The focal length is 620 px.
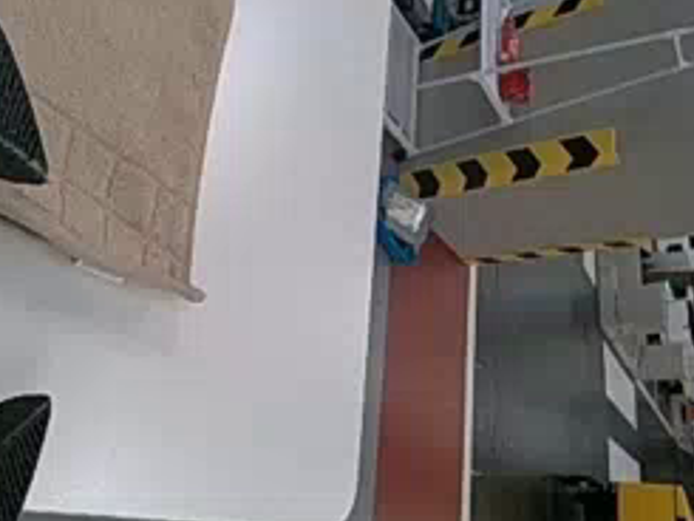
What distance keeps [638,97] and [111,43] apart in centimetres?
222.1

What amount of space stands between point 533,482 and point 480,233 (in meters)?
1.893

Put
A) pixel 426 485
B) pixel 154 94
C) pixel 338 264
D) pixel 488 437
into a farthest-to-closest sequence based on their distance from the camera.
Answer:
pixel 488 437, pixel 426 485, pixel 338 264, pixel 154 94

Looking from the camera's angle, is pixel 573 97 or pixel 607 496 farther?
pixel 607 496

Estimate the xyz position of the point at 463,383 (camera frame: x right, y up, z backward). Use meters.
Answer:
(0.553, -0.603, -3.058)

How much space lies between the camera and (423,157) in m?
2.547

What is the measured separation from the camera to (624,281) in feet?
21.769

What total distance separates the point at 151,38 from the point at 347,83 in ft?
0.781

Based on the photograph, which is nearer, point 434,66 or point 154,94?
point 154,94

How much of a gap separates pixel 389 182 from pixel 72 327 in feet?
6.940

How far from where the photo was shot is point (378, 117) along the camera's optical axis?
0.598m

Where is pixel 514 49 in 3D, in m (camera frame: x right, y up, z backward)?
(0.582, 0.747, -2.295)

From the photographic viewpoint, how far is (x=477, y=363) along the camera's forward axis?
10.648 ft

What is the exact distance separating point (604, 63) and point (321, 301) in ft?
7.170

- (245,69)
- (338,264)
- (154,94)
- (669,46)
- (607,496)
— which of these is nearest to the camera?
(154,94)

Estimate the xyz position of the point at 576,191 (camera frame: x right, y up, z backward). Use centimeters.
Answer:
(85.6, 25.9, -245.6)

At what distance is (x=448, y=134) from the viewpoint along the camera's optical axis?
8.288ft

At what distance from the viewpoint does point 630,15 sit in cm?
234.5

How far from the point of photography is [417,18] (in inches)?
113.31

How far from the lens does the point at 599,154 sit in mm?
2221

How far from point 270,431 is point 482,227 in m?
2.495

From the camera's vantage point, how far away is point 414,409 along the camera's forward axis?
101.61 inches

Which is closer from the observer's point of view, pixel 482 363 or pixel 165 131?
pixel 165 131
